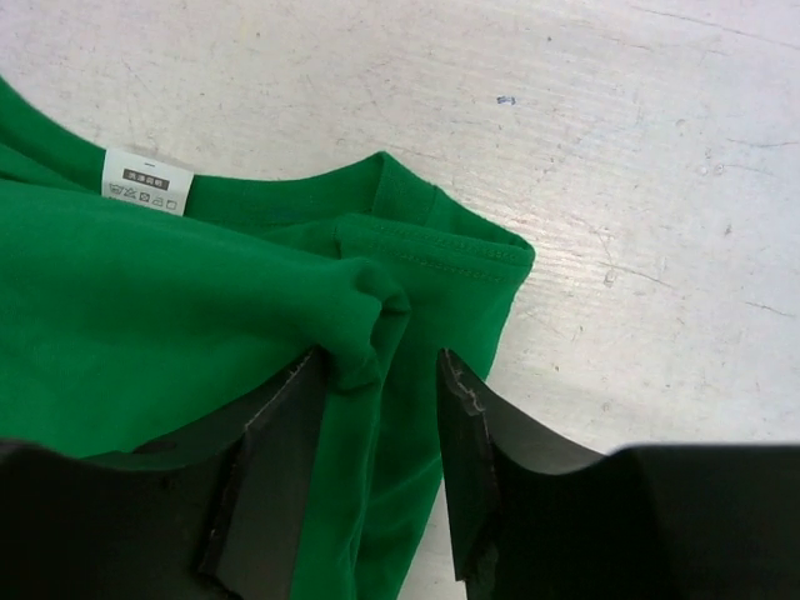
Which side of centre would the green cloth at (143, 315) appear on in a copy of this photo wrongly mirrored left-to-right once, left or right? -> Right
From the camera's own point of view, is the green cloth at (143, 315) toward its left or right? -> Left
